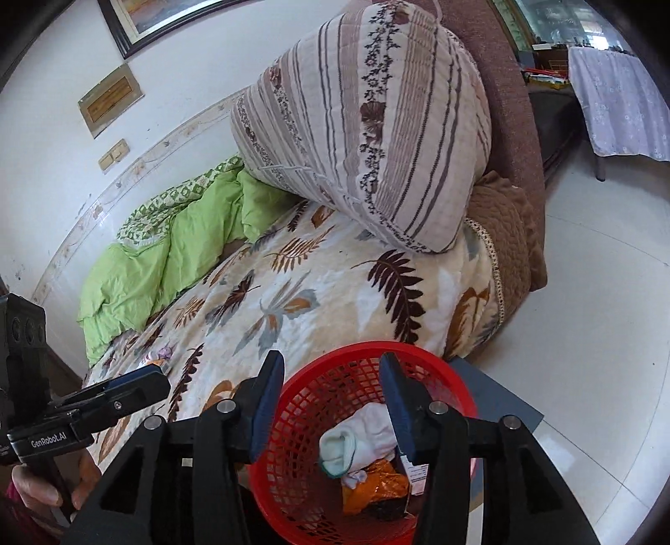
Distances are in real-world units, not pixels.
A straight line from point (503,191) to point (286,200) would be 67.2cm long.
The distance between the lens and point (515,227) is 32.9cm.
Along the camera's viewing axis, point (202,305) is 60.3cm out.
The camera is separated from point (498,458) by 5.4cm.
